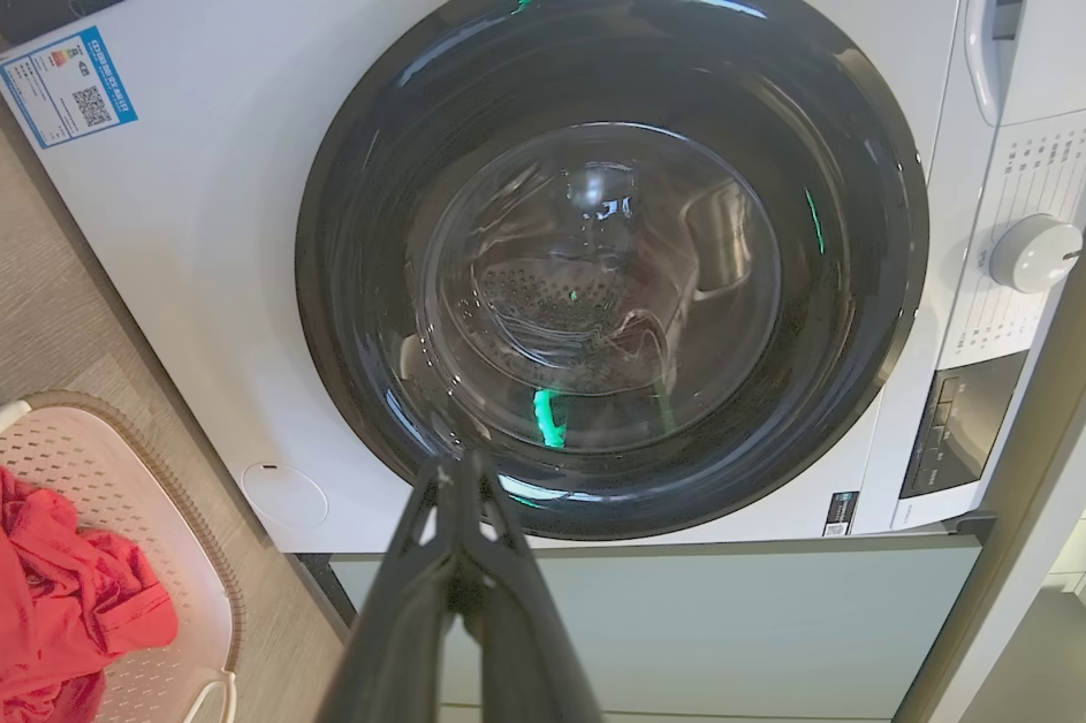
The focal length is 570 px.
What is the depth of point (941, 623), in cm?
69.2
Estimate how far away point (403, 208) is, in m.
0.432
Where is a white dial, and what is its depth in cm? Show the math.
Pixel: (1033, 251)
Edge pixels: (1018, 291), (1052, 215)
Apparent size = sqrt((1052 - 1018)^2 + (291 - 215)^2) = 83 px
Actual size ≈ 5.8 cm
Distance from the camera = focal length * actual size / apparent size = 570 * 5.8 / 83 = 39.8 cm
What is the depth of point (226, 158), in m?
0.447
